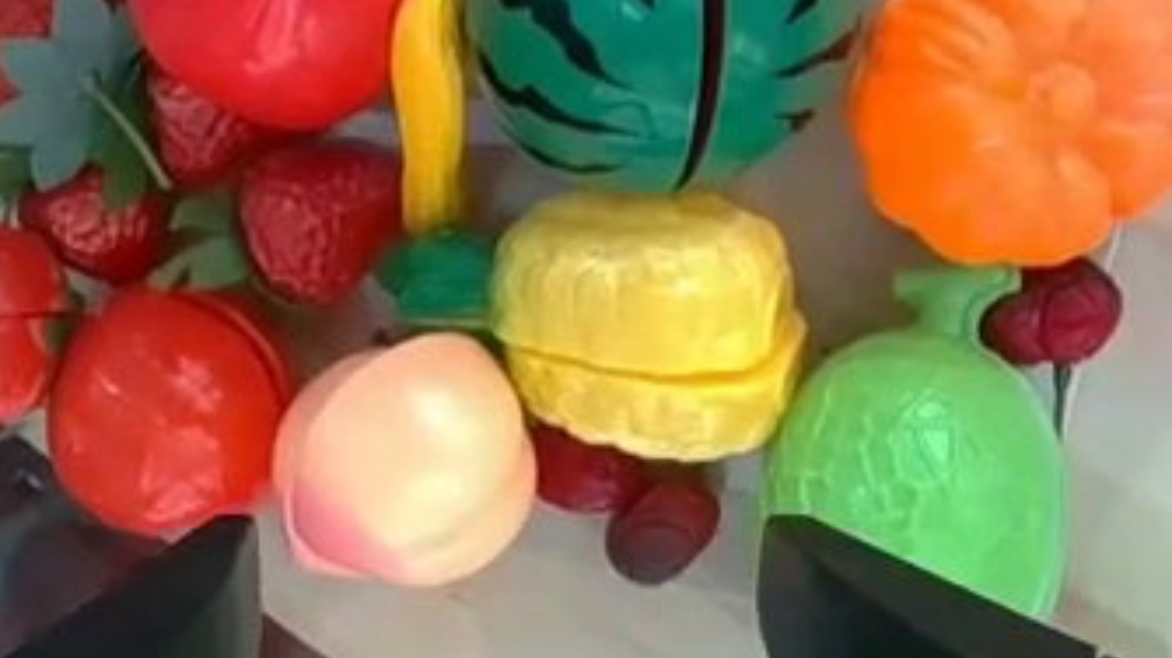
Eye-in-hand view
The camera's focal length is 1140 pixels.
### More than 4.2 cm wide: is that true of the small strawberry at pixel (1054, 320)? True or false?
False

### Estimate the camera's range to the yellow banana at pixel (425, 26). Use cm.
18.7 cm

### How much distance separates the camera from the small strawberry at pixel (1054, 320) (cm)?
19.0 cm

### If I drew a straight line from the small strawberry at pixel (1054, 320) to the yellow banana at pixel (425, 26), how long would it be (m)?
0.116 m

